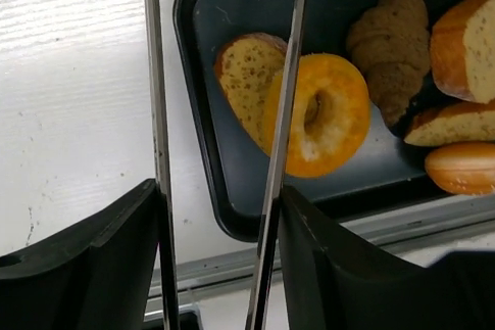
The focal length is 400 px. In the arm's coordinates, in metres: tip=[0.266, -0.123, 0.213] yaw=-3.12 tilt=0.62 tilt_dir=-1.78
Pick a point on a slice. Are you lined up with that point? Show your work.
Slice: pixel (482, 38)
Where the gripper would land if lowered vertically: (190, 102)
Offset right in the image ≈ 0.223 m
Offset up in the image ≈ 0.052 m
Image right, in the arm's axes = (cos(yaw), sin(yaw)) = (cos(-3.12), sin(-3.12)) = (-1.000, -0.022)
Image up, in the arm's axes = (-sin(yaw), cos(yaw)) = (0.022, -1.000)
Move = offset right × image right + offset up × image up = 0.223 × (-1.000, -0.022) + 0.052 × (0.022, -1.000) = (-0.222, -0.057) m
New position = tip + move = (0.266, -0.123) + (-0.222, -0.057) = (0.044, -0.180) m
Length of the move = √((-0.222)² + (-0.057)²) = 0.229 m
Lined up (within 0.02 m)? 0.229 ≥ 0.02, so no
